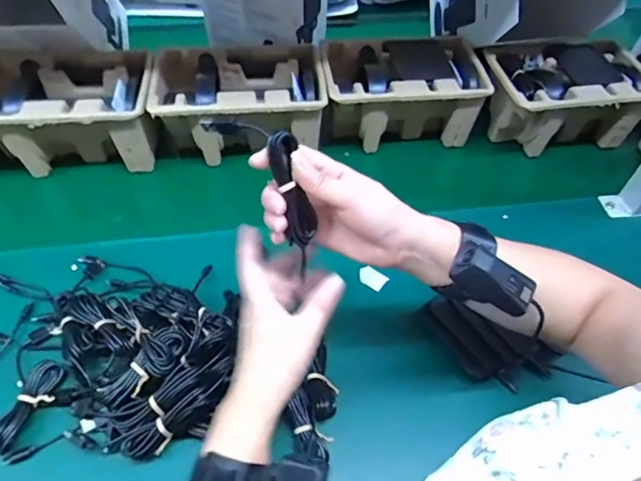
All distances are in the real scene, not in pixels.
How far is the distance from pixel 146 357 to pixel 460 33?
0.651 m

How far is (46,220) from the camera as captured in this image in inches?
28.04

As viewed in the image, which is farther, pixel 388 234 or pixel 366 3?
pixel 366 3

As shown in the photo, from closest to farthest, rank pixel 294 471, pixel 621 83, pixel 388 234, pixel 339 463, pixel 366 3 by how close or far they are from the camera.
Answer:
pixel 294 471 → pixel 388 234 → pixel 339 463 → pixel 621 83 → pixel 366 3

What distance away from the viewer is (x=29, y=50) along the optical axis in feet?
2.153

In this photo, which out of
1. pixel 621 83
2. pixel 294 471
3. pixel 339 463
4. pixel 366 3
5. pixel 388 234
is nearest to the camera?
pixel 294 471

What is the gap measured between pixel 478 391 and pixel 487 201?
0.369 m

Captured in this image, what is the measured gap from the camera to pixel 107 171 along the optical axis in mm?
708

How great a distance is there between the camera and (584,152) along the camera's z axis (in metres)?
0.742

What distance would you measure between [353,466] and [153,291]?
0.902ft

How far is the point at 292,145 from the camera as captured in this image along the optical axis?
36.6 cm

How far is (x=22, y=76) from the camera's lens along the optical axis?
649 mm

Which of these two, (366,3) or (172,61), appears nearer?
(172,61)

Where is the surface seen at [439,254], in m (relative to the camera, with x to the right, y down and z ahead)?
(0.096, 0.012, 0.386)

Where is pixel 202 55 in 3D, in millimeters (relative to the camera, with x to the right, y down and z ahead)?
(-162, -256, 676)

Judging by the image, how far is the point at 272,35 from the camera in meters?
0.720

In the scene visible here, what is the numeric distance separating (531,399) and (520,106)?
37.9cm

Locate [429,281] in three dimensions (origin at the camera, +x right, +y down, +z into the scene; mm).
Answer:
(93, 35, 405)

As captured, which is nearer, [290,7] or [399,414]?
[399,414]

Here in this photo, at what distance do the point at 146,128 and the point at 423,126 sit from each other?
398mm

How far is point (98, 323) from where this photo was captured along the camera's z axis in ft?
1.551

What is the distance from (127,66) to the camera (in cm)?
66.5

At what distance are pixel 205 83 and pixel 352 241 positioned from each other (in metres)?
0.384
